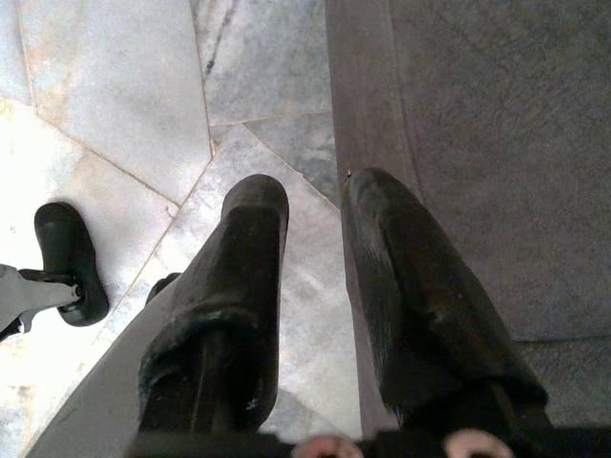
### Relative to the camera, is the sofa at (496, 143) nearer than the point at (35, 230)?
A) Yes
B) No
A) Yes

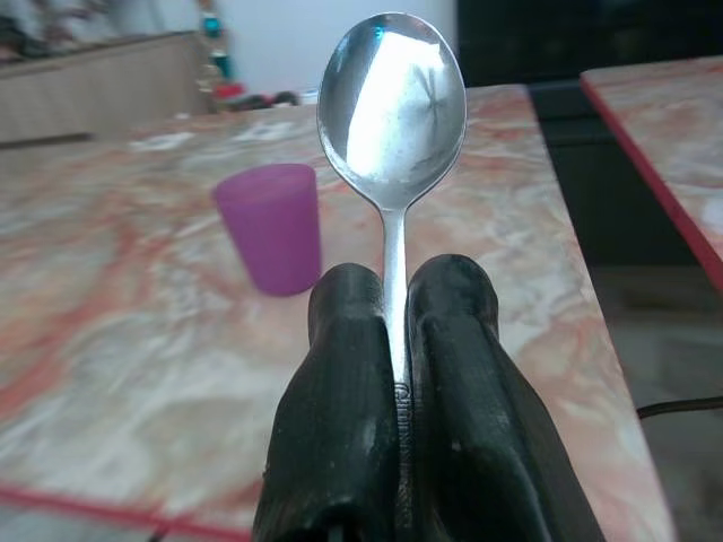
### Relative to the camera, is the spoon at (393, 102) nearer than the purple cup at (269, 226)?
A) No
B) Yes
B) Yes

